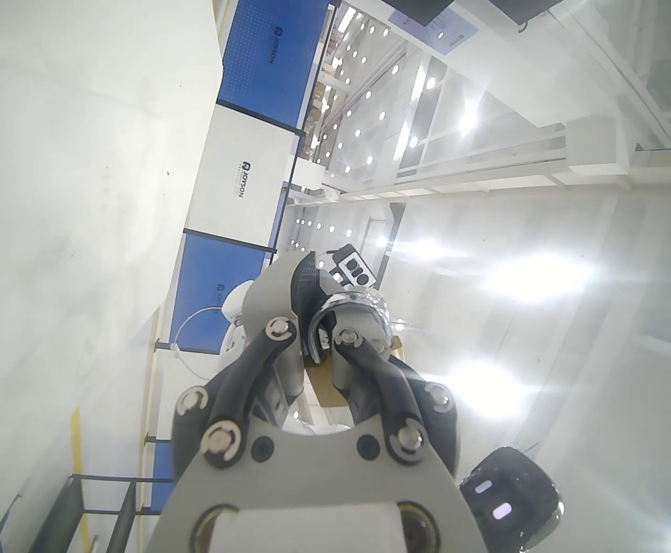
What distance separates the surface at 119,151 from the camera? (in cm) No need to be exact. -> About 25 centimeters.
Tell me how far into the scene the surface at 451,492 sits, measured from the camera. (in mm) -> About 52 millimeters.
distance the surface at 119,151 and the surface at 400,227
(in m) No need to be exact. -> About 5.98 meters.
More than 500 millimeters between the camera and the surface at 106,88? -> No.
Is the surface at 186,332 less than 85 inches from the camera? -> No.
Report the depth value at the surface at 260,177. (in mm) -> About 2923 millimeters.
